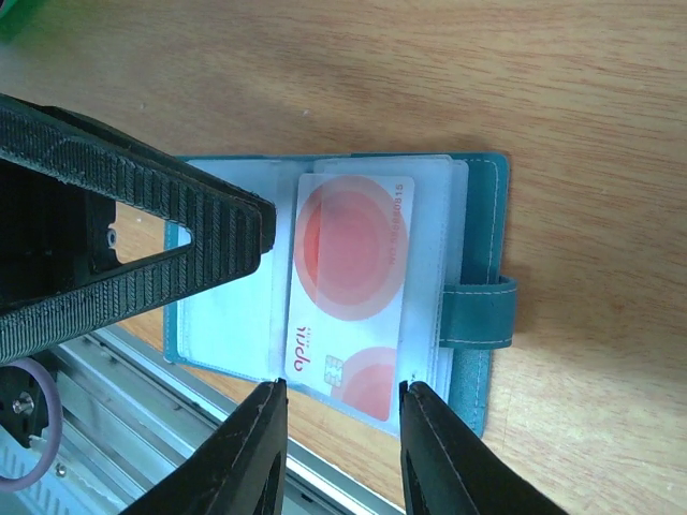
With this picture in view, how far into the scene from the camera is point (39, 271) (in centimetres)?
12.9

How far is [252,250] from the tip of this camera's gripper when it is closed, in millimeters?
41

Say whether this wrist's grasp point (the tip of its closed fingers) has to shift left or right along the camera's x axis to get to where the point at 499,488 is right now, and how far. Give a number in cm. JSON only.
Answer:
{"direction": "right", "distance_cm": 1.9}

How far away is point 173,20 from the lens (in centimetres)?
21.1

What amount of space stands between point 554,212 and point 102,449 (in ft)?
0.934

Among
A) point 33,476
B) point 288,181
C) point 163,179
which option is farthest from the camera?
point 33,476

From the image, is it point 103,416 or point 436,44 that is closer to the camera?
point 436,44

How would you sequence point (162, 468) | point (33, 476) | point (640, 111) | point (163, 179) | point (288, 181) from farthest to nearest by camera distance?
point (33, 476), point (162, 468), point (288, 181), point (640, 111), point (163, 179)

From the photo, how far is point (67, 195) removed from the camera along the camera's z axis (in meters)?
0.129

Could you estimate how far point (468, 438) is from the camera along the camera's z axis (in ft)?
0.212

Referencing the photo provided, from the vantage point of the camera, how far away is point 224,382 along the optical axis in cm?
21.0

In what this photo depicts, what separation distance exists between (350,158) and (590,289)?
0.093 m

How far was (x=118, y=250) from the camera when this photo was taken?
0.242 metres

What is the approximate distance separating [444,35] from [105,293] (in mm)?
137

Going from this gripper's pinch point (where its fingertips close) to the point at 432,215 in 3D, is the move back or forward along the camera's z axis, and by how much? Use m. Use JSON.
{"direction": "forward", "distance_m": 0.044}

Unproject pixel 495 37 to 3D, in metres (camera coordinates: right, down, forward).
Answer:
(0.053, -0.074, 0.143)

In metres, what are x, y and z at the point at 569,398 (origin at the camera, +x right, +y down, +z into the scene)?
(0.077, 0.048, 0.140)

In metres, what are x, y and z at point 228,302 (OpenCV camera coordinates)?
(-0.051, 0.021, 0.190)

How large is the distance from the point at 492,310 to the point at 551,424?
1.83 inches

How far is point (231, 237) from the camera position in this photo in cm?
9.5

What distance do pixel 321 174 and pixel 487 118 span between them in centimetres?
6.3

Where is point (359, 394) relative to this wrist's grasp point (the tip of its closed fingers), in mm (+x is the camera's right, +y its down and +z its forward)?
(6, 18, 61)

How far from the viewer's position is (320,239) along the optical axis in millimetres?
163

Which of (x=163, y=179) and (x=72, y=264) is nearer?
(x=163, y=179)

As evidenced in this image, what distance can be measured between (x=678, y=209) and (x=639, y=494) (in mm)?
90

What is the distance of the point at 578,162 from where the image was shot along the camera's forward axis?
0.134 meters

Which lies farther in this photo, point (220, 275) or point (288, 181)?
point (288, 181)
